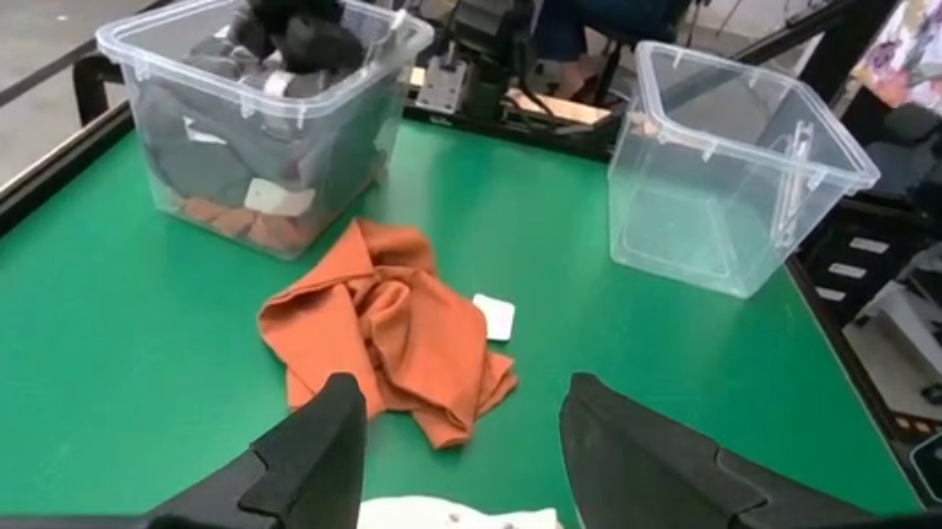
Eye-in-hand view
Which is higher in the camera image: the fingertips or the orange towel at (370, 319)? The orange towel at (370, 319)
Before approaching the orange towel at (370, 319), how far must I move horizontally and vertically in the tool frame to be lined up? Left by 3.8 cm, then down by 9.1 cm
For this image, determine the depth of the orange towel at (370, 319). 40.1 cm
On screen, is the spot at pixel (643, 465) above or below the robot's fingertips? Below
